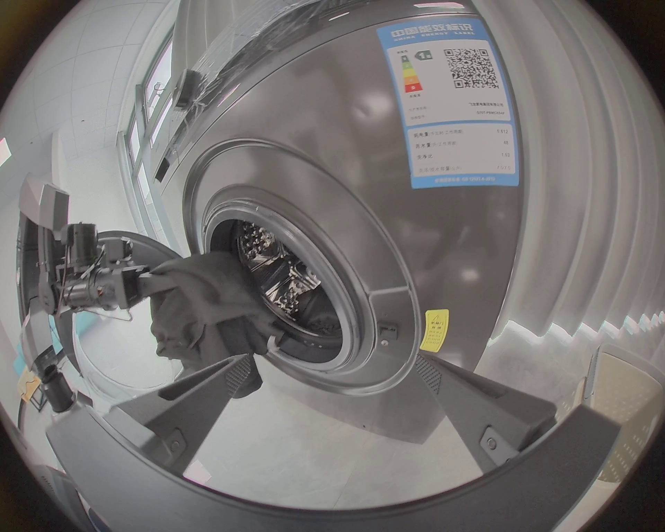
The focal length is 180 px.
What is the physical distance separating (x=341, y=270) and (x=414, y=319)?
8.1cm

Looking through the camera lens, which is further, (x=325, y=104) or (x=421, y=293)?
(x=421, y=293)

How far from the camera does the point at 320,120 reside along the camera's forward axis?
102mm

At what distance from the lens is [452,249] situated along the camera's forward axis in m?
0.106

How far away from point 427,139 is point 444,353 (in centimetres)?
17.9

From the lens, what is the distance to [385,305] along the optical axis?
0.536 feet

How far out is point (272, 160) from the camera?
5.53 inches

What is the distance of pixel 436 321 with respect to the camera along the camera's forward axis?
136 millimetres

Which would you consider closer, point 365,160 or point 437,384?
point 437,384

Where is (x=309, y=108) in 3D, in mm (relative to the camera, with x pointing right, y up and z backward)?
(-16, 110, -100)

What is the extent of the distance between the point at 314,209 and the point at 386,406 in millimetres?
330

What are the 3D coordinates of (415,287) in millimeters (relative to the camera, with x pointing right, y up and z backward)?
(65, -17, -134)

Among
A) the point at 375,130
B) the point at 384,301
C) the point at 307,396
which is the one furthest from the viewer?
the point at 307,396

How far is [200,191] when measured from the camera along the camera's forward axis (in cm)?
22.1

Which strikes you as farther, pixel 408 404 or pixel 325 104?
pixel 408 404

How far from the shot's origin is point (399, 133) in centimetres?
8.7

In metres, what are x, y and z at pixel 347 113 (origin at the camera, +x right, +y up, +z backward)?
(0.009, 0.097, -0.093)

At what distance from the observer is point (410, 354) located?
173mm

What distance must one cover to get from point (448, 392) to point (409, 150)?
0.128 m

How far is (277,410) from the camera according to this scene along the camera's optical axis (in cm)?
49.4

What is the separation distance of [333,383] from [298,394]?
0.229 metres

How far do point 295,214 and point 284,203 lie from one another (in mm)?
15

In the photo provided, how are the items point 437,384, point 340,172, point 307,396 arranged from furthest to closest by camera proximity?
point 307,396 > point 340,172 > point 437,384
